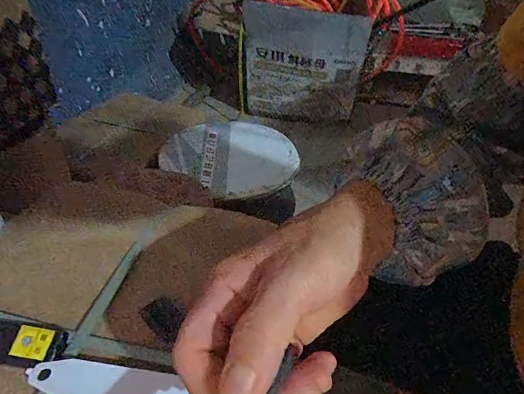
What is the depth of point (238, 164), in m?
0.746
